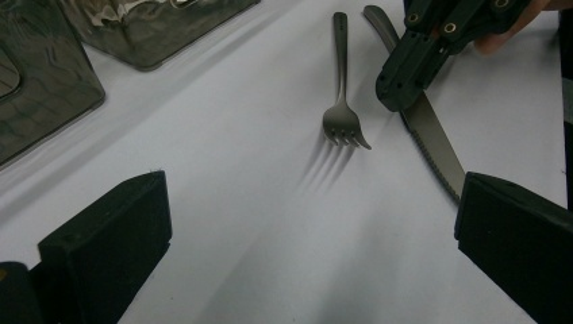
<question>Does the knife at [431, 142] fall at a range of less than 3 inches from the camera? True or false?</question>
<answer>false</answer>
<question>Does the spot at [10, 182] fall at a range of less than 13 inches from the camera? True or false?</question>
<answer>true</answer>
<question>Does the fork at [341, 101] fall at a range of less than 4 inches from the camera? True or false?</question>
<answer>false</answer>
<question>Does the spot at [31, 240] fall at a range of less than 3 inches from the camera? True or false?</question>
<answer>false</answer>
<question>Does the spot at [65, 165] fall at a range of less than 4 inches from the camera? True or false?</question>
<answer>false</answer>
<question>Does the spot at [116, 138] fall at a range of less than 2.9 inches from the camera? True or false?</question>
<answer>false</answer>
